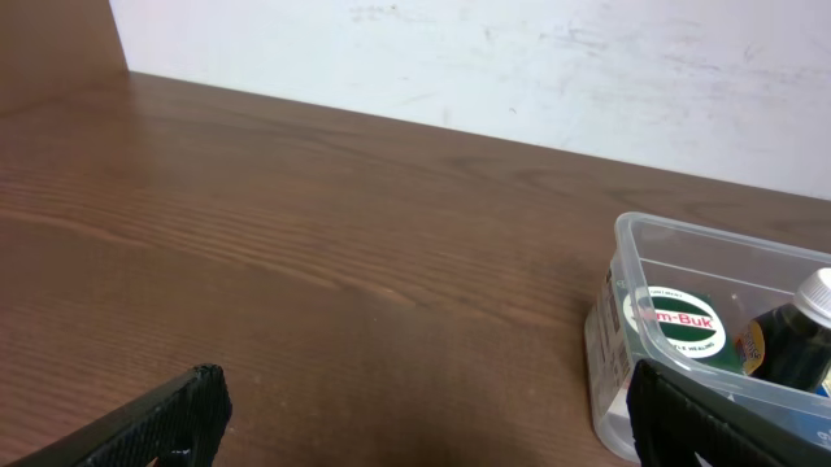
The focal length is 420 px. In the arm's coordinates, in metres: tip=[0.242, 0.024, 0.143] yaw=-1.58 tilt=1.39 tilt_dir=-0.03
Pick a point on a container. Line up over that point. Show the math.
Container: at (745, 271)
Going straight down, the gripper lands: below the picture
Offset right in the picture ~ 0.241 m
Offset up in the picture ~ 0.162 m
Picture right, in the arm's axes = (cos(yaw), sin(yaw)) = (cos(-1.58), sin(-1.58)) = (-0.009, -1.000)
Picture up, in the arm's axes = (-sin(yaw), cos(yaw)) = (1.000, -0.009)
Move = offset right * picture right + offset up * picture up = 0.241 * (-0.009, -1.000) + 0.162 * (1.000, -0.009) = (0.160, -0.242) m
Goal = tip + move = (0.242, 0.024) + (0.160, -0.242) = (0.402, -0.218) m
Length of the move = sqrt(0.160**2 + (-0.242)**2) = 0.290 m
Already lined up (within 0.02 m)? 0.290 >= 0.02, so no
